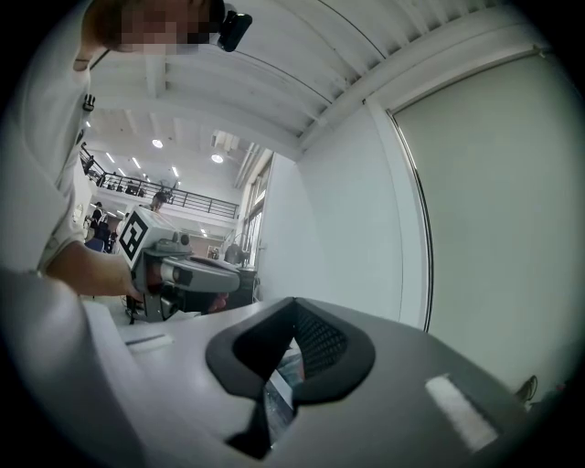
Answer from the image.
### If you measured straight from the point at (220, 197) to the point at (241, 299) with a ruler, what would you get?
The distance is about 6664 mm.

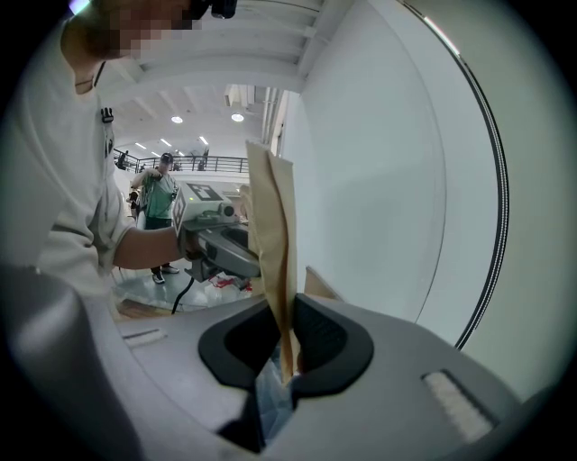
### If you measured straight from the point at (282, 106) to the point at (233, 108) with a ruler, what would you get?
The distance is about 2552 mm.

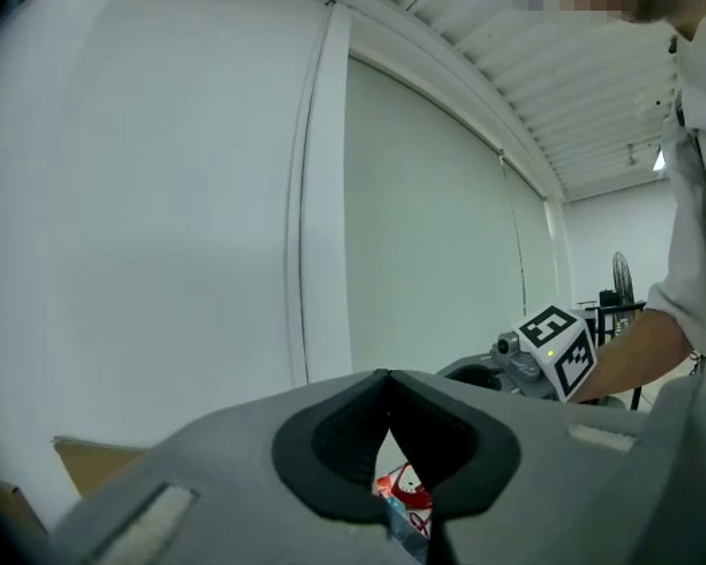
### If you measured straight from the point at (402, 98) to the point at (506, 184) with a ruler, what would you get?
The distance is about 1304 mm.

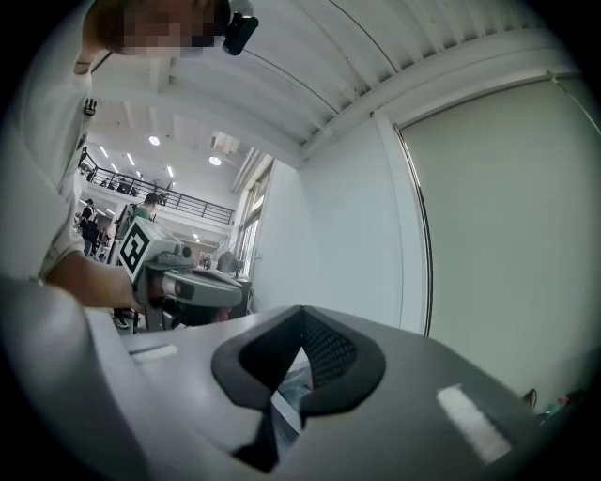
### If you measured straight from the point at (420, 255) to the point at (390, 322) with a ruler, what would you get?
The distance is about 371 mm.

